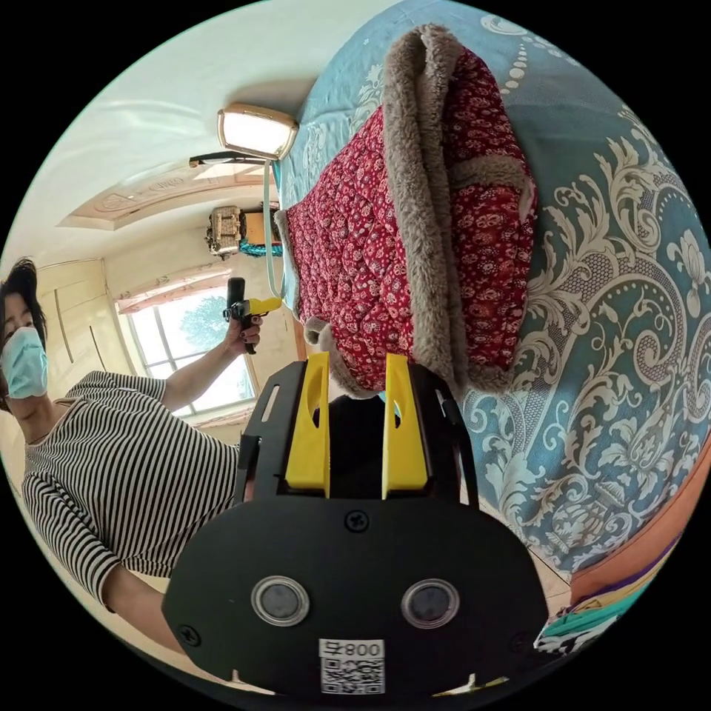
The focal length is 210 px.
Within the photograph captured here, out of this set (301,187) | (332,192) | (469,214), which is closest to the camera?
(469,214)

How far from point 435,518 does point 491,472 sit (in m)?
0.223

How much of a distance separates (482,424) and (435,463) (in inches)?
7.40

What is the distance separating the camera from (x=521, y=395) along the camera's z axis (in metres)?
0.163

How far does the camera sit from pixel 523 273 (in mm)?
124

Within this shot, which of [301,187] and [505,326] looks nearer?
[505,326]

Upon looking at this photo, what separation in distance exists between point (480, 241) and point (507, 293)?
46mm

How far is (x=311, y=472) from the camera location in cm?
6.2

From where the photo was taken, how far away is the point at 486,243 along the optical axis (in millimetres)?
125

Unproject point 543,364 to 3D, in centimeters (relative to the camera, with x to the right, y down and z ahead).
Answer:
(16.1, 0.3, 13.8)

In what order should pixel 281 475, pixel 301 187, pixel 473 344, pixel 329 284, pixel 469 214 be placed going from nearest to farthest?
pixel 281 475 → pixel 469 214 → pixel 473 344 → pixel 329 284 → pixel 301 187

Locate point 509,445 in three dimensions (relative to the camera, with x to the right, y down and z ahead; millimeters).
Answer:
(160, 90, 175)

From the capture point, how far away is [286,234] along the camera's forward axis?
459mm

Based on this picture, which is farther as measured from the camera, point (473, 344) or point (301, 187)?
point (301, 187)

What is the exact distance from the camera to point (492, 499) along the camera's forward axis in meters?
0.196

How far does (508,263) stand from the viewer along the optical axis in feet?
0.401

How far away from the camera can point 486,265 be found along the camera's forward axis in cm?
13.2

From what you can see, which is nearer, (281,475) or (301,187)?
(281,475)

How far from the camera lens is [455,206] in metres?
0.128

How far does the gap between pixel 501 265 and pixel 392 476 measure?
0.525 feet

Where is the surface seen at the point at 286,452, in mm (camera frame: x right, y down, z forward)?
(-26, 33, 67)

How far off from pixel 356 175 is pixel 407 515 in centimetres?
28.6

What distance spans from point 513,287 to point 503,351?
5.5 centimetres
